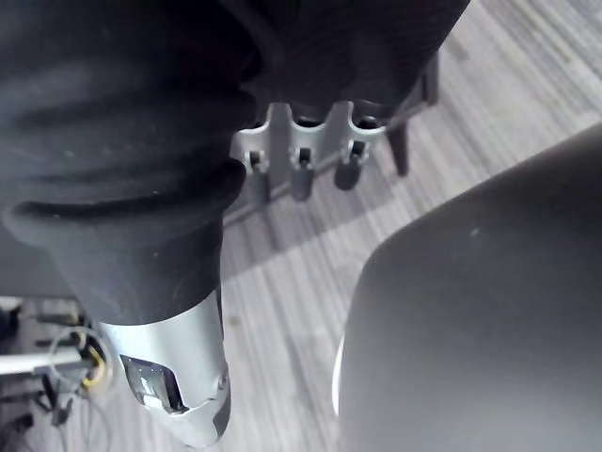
Point (x=550, y=108): how much farther than point (x=378, y=286)?
1. 15 inches
2. 29 inches

1

Tell me the distance from the viewpoint to point (x=482, y=232).
1. 2 inches
2. 3 inches

2

I'd like to know the distance between point (x=207, y=288) and point (x=550, y=108).
1. 27 inches
2. 41 inches

1

